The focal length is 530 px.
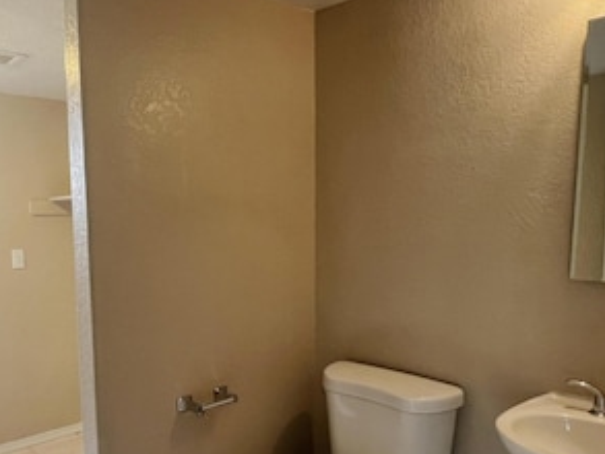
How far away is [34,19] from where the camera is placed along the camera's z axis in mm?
1931

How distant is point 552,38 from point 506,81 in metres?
0.14

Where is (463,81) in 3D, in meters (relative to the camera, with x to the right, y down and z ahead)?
(0.46, -0.43, 1.82)

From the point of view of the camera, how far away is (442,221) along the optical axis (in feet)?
6.11

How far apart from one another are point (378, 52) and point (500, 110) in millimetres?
472

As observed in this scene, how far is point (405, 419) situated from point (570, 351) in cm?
49

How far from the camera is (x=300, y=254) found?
6.98ft

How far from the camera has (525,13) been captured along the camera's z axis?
1735mm

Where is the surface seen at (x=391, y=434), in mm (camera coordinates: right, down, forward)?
(264, 674, 1751)

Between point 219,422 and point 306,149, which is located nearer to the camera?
point 219,422

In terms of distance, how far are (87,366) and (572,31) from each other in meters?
1.63

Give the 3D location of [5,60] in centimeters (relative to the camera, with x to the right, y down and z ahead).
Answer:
(-140, -78, 235)

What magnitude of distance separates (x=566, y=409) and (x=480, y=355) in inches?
11.7

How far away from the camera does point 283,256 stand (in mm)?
2062

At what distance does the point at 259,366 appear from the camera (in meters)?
1.96

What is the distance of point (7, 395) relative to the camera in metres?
2.87

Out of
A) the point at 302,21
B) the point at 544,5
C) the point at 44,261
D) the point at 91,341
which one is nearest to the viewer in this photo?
the point at 91,341

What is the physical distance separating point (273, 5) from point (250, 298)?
41.4 inches

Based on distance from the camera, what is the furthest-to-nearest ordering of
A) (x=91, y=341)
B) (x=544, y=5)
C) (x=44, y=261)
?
(x=44, y=261)
(x=544, y=5)
(x=91, y=341)

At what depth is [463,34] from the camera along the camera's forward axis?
183cm

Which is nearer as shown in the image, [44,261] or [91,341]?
[91,341]

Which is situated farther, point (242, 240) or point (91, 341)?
point (242, 240)

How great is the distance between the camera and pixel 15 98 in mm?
2969
